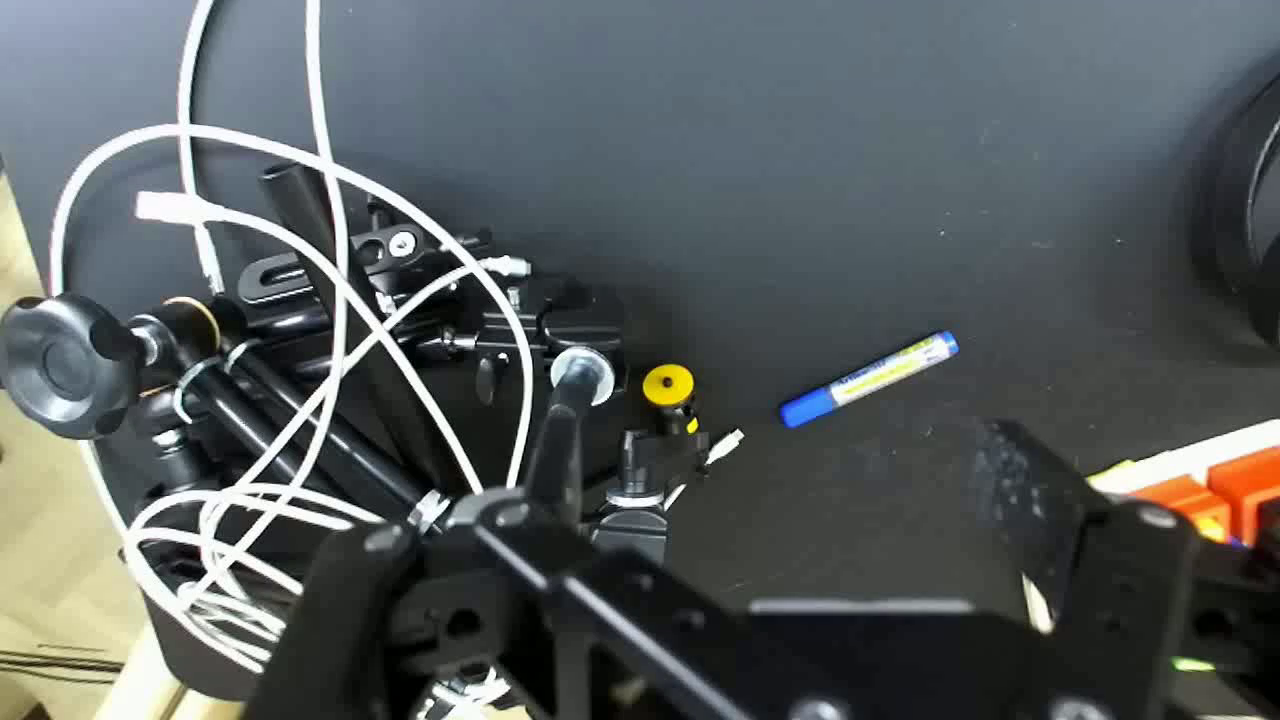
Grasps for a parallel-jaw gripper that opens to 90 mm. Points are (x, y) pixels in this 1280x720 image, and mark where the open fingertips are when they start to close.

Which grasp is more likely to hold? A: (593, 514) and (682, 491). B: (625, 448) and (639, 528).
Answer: A

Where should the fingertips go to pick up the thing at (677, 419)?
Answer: [[576, 484], [693, 499]]

